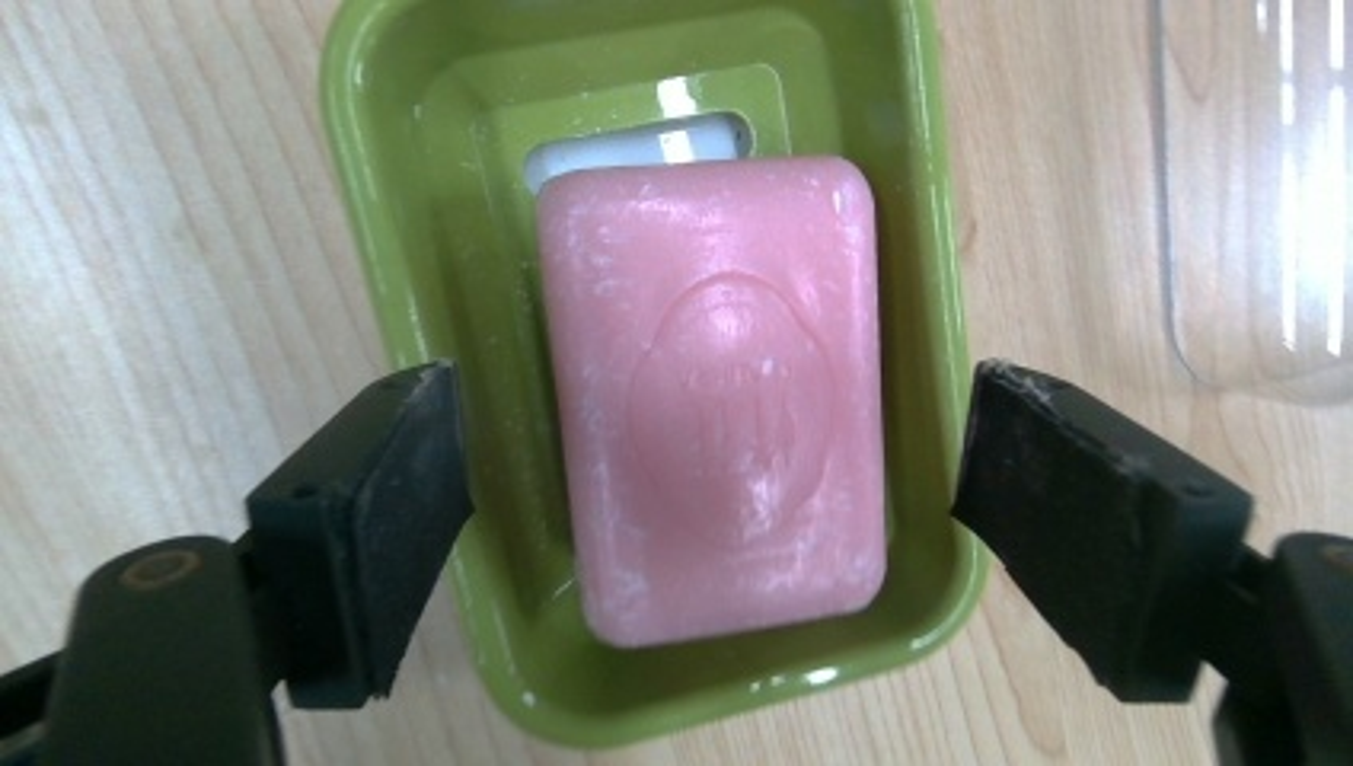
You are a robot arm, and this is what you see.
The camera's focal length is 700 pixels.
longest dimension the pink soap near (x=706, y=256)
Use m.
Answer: It's about 0.070 m long.
